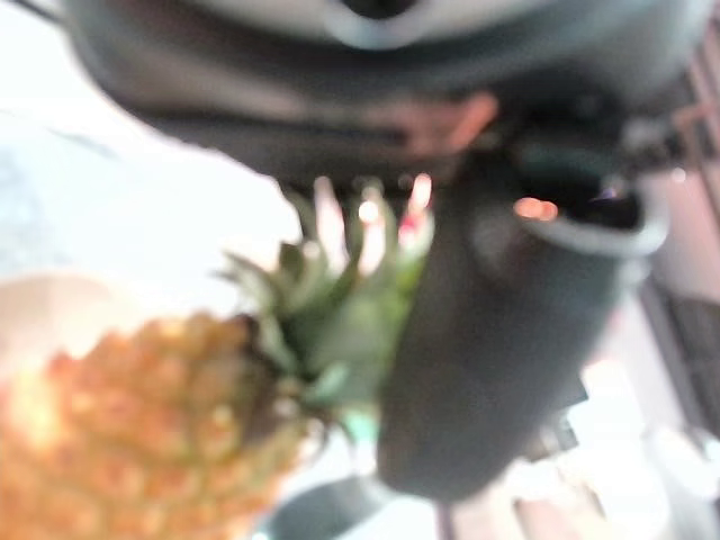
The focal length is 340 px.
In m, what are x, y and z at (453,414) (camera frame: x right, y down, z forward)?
(0.016, 0.028, 0.071)

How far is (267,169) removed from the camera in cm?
6.2

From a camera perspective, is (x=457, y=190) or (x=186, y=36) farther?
(x=457, y=190)

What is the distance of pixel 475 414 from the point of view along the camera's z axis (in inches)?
2.75

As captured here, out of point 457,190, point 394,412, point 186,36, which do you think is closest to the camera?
point 186,36

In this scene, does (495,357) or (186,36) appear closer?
(186,36)

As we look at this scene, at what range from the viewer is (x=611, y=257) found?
5.0 centimetres

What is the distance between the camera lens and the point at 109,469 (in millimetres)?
91

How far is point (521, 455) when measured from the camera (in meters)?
0.073

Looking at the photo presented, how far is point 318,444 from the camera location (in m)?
0.124

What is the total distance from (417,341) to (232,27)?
2.25 inches

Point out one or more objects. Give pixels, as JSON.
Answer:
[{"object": "pineapple", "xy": [113, 429]}]

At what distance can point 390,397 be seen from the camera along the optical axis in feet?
0.260

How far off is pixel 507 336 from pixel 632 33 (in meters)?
0.045

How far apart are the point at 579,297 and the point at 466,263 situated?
0.018m

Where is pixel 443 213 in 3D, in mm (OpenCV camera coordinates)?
(12, -12, 60)

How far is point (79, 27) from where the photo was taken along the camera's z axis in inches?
1.48
